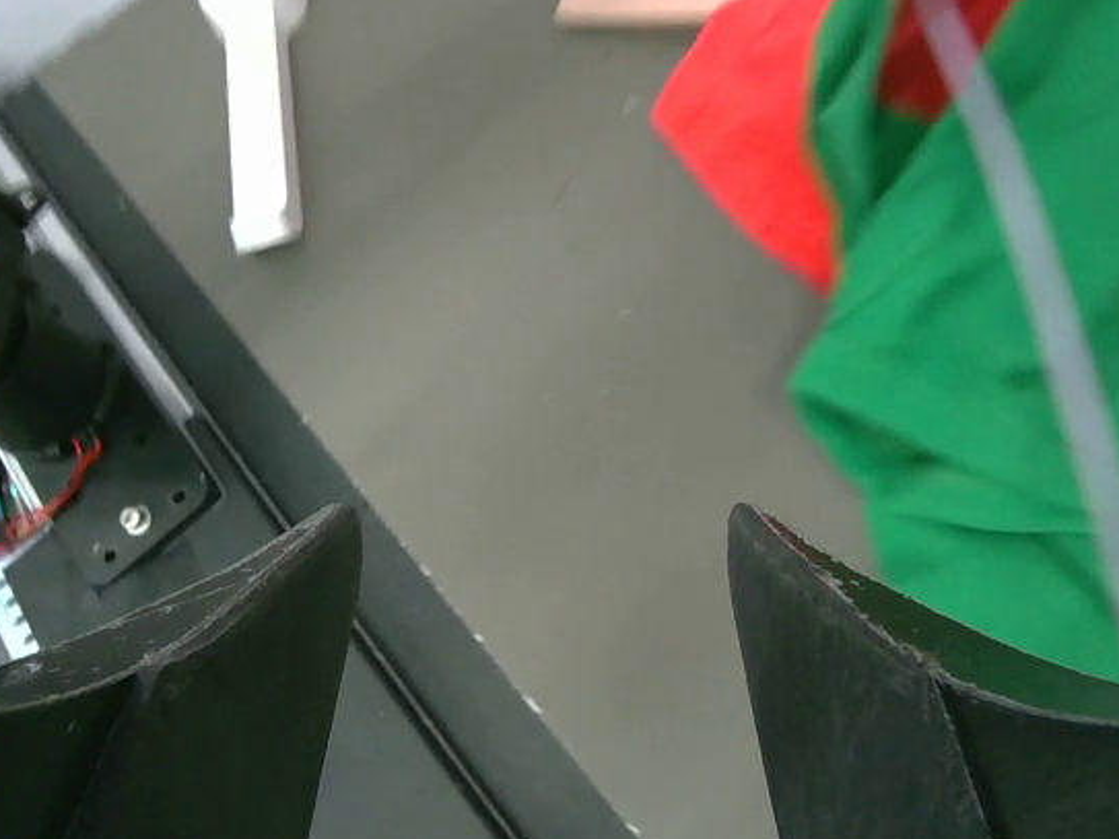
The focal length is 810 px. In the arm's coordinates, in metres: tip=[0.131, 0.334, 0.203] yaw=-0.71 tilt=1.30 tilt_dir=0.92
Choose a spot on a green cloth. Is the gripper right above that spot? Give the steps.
Green cloth: pixel (1019, 448)
Spot straight below the gripper: (637, 657)
Gap right in the image ≈ 0.142 m
Gap up in the image ≈ 0.064 m
Image right, in the arm's axes = (cos(yaw), sin(yaw)) = (cos(-0.71), sin(-0.71)) = (0.758, -0.652)
Image up, in the arm's axes = (-sin(yaw), cos(yaw)) = (0.652, 0.758)
Move = gap right · image right + gap up · image up = 0.142 · (0.758, -0.652) + 0.064 · (0.652, 0.758) = (0.149, -0.044) m
Goal = tip + move = (0.131, 0.334) + (0.149, -0.044) = (0.280, 0.290) m
Distance to move = √(0.149² + (-0.044)²) = 0.155 m
Lined up (within 0.02 m)? 0.155 ≥ 0.02, so no
